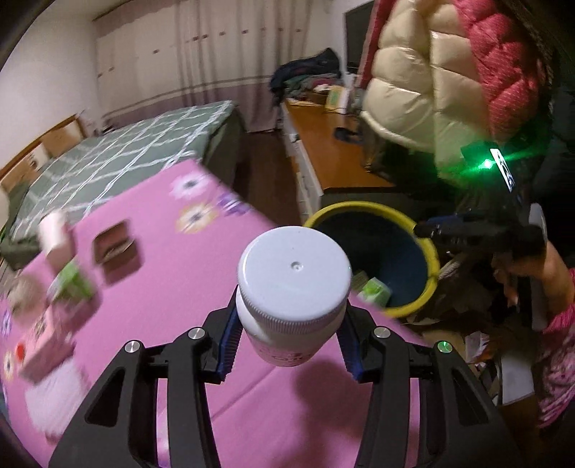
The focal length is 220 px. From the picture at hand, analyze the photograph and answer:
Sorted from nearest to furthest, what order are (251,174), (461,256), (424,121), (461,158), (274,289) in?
(274,289)
(461,158)
(424,121)
(461,256)
(251,174)

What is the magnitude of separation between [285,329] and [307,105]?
1889mm

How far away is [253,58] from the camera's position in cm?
203.2

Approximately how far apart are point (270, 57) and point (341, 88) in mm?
1451

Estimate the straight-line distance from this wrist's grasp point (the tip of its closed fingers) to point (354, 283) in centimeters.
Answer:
37.6

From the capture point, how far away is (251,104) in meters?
2.42

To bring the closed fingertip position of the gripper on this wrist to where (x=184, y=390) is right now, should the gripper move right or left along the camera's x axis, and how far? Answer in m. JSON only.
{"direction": "left", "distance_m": 0.028}

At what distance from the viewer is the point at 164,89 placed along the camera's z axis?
2.10 m

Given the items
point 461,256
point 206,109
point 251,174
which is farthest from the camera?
point 251,174

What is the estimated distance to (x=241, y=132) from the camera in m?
1.89

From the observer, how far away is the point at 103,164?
3.372 feet

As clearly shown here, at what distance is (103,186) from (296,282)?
115.3cm

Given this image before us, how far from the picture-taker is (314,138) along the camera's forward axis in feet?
3.26

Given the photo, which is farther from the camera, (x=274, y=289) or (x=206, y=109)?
(x=206, y=109)

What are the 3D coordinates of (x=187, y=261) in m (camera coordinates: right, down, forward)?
(-0.118, 0.029, 0.247)

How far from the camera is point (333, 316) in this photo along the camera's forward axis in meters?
0.07

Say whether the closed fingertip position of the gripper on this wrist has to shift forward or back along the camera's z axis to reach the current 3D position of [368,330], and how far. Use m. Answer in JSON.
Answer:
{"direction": "back", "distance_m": 0.053}

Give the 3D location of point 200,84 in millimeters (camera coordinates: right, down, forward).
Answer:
(-1078, -1948, 2170)

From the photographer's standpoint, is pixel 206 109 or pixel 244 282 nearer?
pixel 244 282

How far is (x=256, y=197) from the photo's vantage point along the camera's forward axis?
1.70 m

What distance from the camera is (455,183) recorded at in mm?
330

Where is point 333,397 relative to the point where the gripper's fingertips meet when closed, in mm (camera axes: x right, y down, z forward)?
(40, 96, 13)

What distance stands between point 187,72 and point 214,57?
15.32 inches

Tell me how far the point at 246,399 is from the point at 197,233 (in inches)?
8.32

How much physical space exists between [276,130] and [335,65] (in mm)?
1254

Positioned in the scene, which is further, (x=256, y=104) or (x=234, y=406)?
(x=256, y=104)

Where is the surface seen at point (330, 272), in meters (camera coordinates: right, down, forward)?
(0.016, 0.012, 0.075)
